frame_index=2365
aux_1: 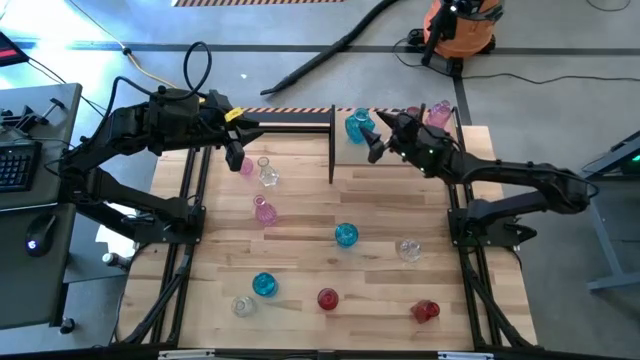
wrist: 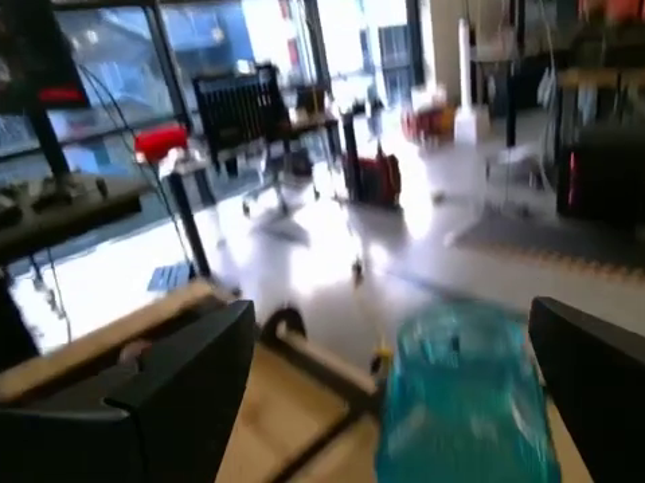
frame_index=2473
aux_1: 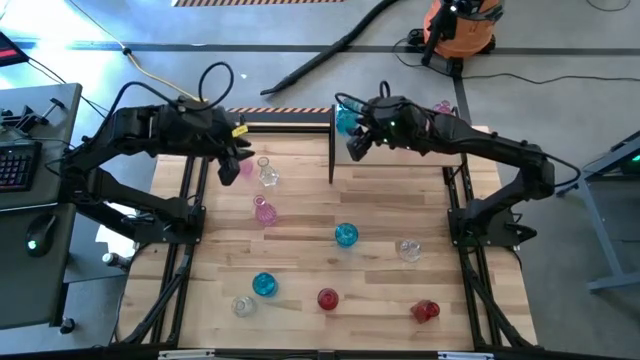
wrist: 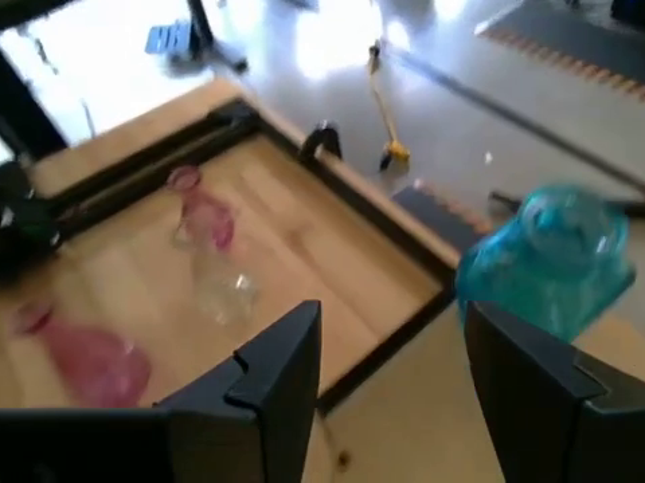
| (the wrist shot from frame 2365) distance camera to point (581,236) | 2.5m |
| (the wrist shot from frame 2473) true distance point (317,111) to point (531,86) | 1.1m |
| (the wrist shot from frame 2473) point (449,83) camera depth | 2.2m |
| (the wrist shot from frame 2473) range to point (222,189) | 0.6m |
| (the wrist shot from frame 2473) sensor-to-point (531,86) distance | 2.1m |
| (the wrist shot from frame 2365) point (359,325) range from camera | 2.1m |
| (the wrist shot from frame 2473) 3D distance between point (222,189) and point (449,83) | 1.9m |
